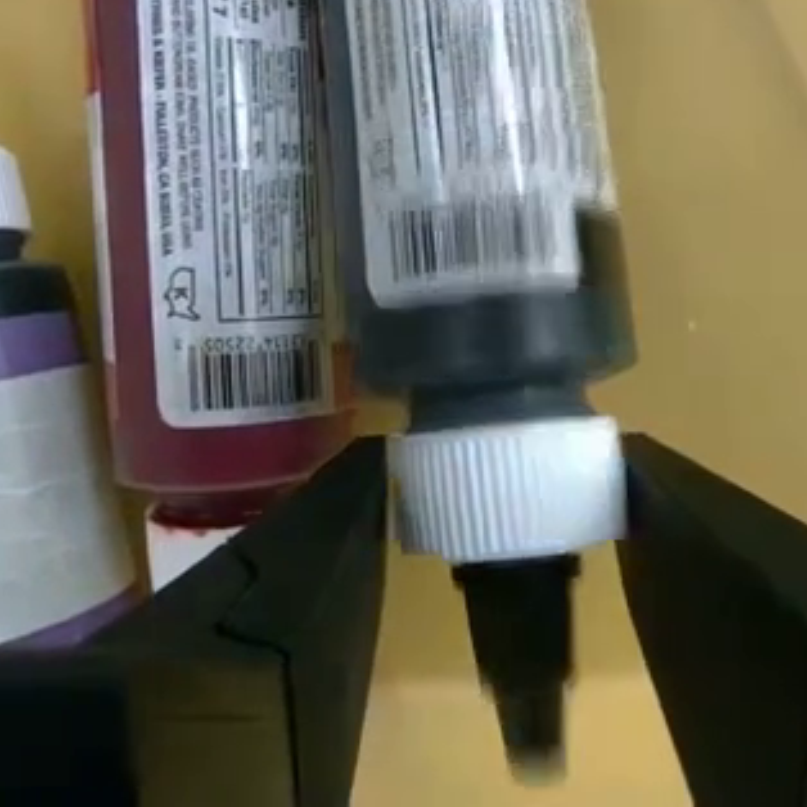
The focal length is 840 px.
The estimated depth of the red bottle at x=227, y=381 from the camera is 10 cm.
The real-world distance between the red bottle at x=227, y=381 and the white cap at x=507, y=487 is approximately 4 cm.
